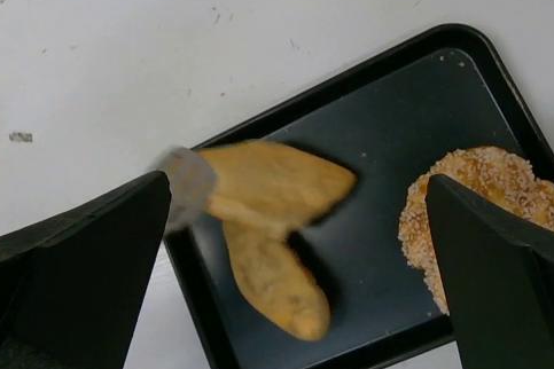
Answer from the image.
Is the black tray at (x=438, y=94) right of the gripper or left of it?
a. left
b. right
b
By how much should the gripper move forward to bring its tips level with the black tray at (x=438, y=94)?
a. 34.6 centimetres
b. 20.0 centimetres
b
